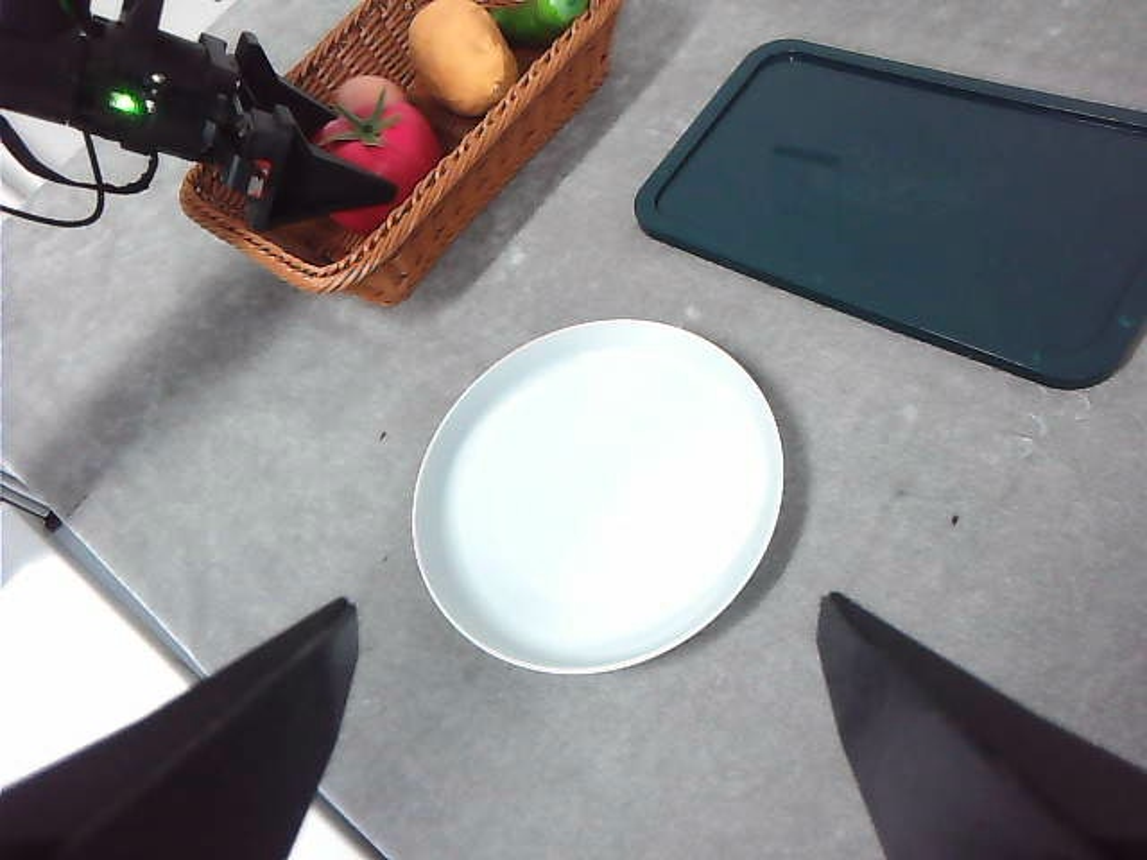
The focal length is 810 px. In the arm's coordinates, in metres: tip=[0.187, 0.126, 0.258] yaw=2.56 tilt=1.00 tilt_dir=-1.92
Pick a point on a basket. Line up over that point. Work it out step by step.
Basket: pixel (431, 215)
Going straight down, the gripper lands at: (786, 833)
Gap right in the image ≈ -0.158 m
Gap up in the image ≈ 0.322 m
Image right, in the arm's axes = (cos(yaw), sin(yaw)) = (cos(2.56), sin(2.56)) = (-0.836, 0.549)
Image up, in the arm's axes = (-sin(yaw), cos(yaw)) = (-0.549, -0.836)
Move = gap right × image right + gap up × image up = -0.158 × (-0.836, 0.549) + 0.322 × (-0.549, -0.836) = (-0.045, -0.356) m
New position = tip + move = (0.187, 0.126) + (-0.045, -0.356) = (0.142, -0.230) m
Distance to move = √((-0.045)² + (-0.356)²) = 0.359 m
Already lined up (within 0.02 m)? 0.359 ≥ 0.02, so no
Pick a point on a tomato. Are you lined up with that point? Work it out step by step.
Tomato: pixel (388, 128)
Going straight down, the gripper lands at: (786, 833)
Gap right in the image ≈ -0.176 m
Gap up in the image ≈ 0.369 m
Image right, in the arm's axes = (cos(yaw), sin(yaw)) = (cos(2.56), sin(2.56)) = (-0.836, 0.549)
Image up, in the arm's axes = (-sin(yaw), cos(yaw)) = (-0.549, -0.836)
Move = gap right × image right + gap up × image up = -0.176 × (-0.836, 0.549) + 0.369 × (-0.549, -0.836) = (-0.055, -0.405) m
New position = tip + move = (0.187, 0.126) + (-0.055, -0.405) = (0.132, -0.279) m
Distance to move = √((-0.055)² + (-0.405)²) = 0.409 m
Lined up (within 0.02 m)? 0.409 ≥ 0.02, so no
